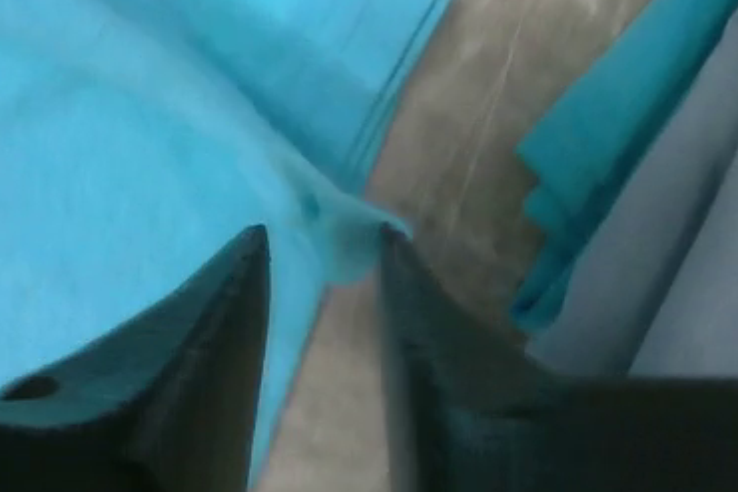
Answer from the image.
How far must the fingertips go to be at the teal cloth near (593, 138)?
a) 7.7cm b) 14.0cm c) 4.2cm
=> a)
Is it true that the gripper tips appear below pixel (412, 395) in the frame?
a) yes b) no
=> b)
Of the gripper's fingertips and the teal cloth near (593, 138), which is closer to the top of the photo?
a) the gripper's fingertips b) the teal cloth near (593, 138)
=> b)
